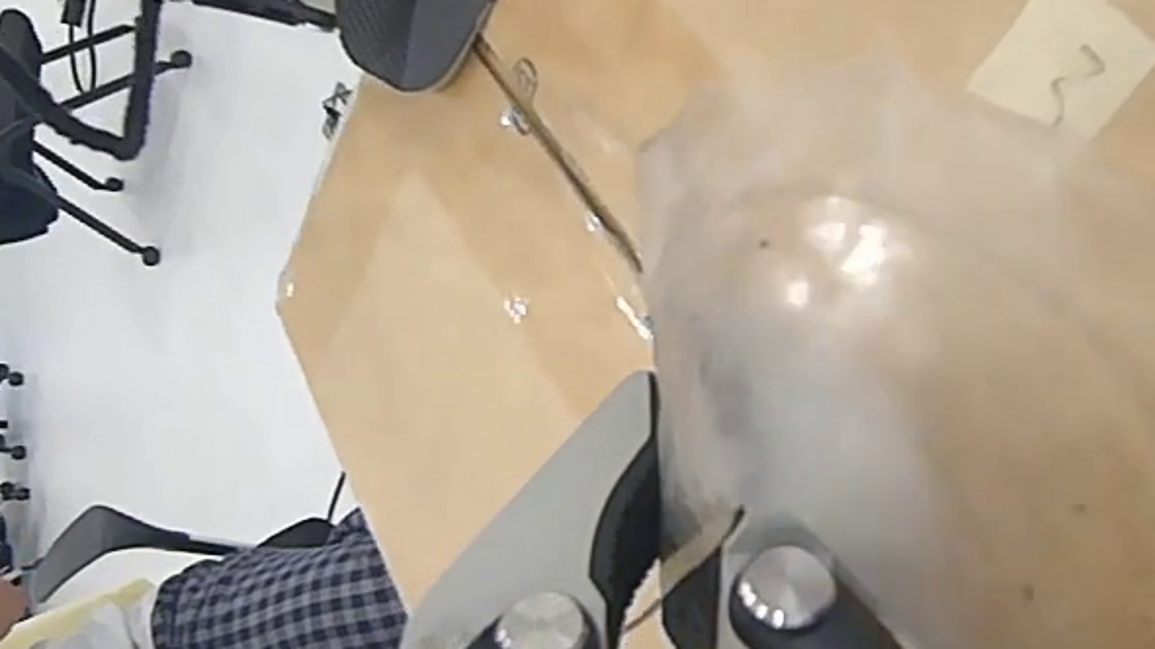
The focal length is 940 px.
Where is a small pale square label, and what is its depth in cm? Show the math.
Pixel: (1066, 53)
Endpoints: (1024, 118), (1113, 4)
Apparent size = √((1113 - 1024)² + (118 - 4)²) = 145 px
Physical size ≈ 1.7 cm
Distance = focal length · physical size / apparent size = 940 · 1.7 / 145 = 11.0 cm
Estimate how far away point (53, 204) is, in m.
2.432
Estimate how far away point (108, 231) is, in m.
2.479
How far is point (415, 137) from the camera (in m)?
0.231
